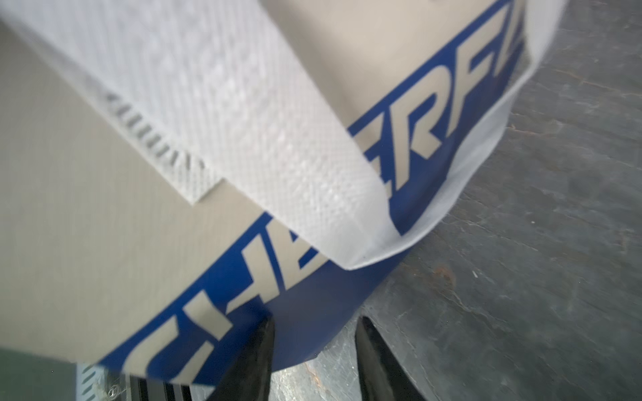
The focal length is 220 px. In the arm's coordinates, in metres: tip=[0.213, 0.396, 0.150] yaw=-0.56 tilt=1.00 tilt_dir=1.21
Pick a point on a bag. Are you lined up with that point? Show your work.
Bag: at (145, 281)
Where the gripper would land, going straight down: (359, 331)
Offset right in the picture ≈ -0.029 m
Offset up in the picture ≈ 0.009 m
Picture right, in the arm's axes = (cos(yaw), sin(yaw)) = (cos(-0.56), sin(-0.56)) = (0.847, -0.531)
Picture up, in the arm's axes = (-sin(yaw), cos(yaw)) = (0.531, 0.847)
Move = offset right · picture right + offset up · picture up = -0.029 · (0.847, -0.531) + 0.009 · (0.531, 0.847) = (-0.020, 0.023) m
New position = tip + move = (0.213, 0.396) + (-0.020, 0.023) = (0.193, 0.419) m
Distance to move = √((-0.020)² + 0.023²) = 0.030 m
Lined up (within 0.02 m)? 0.030 ≥ 0.02, so no
